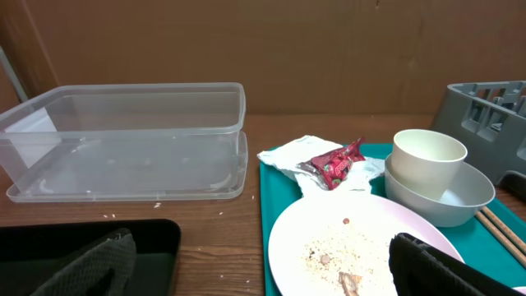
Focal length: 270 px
Input: Would the gripper's fingertips stop short of the black tray @ x=35, y=245 on a forward move of 52 mm? Return a boolean.
Output: true
Input: If the robot picked up the teal tray @ x=485, y=254, which horizontal direction would it need to carry it to reach the napkin @ x=309, y=146?
Output: left
Input: For the outer chopstick @ x=499, y=235, the stationary target, which direction must the black tray @ x=35, y=245 be moved horizontally in the image?
Output: right
Input: I need the image direction: is the outer chopstick @ x=499, y=235 up or down from the napkin @ x=309, y=146 in this shot?
Output: down
Input: Benchmarked against the napkin @ x=309, y=146, is the teal tray @ x=485, y=254 farther or closer from the viewer's standpoint?
Output: closer
Input: Please indicate whether the plate @ x=386, y=219 is to the left or right of the robot's gripper in the image.
Output: right
